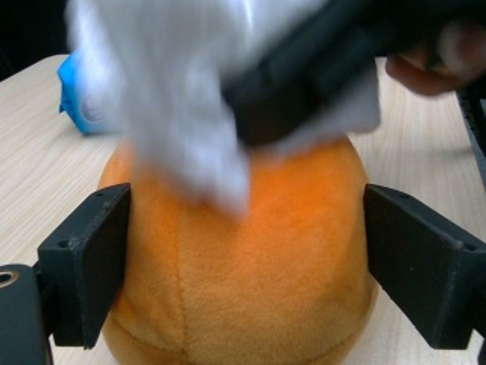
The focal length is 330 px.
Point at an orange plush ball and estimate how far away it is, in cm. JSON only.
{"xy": [252, 266], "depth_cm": 7.4}
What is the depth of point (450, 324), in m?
0.07
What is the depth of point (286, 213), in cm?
7.8
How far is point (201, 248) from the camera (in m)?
0.08
